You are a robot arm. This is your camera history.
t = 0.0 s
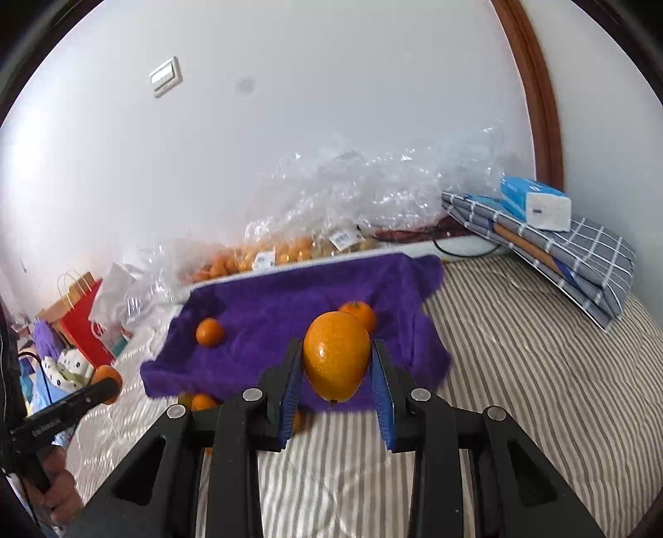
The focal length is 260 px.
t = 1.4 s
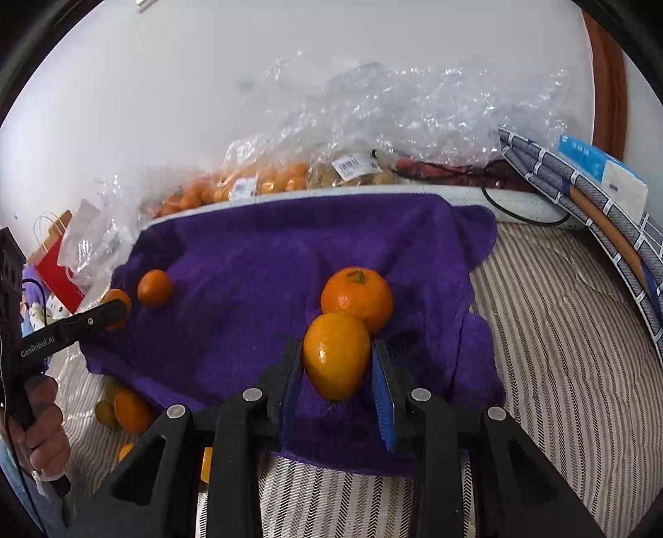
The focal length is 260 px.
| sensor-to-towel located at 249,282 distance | 22 centimeters. |
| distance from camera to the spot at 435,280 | 16 centimeters. |
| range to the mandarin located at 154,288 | 20 centimeters. |
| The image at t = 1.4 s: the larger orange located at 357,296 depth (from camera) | 14 centimeters. |
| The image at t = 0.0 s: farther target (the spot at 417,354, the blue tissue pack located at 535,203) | The blue tissue pack located at 535,203. |
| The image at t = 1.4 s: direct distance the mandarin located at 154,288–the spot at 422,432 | 25 centimeters. |
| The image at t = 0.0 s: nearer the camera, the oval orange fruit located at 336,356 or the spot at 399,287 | The oval orange fruit located at 336,356. |
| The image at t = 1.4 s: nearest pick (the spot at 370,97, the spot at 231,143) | The spot at 370,97. |
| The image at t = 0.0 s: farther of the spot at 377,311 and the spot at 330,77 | The spot at 330,77. |
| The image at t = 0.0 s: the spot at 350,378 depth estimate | 10 centimeters. |
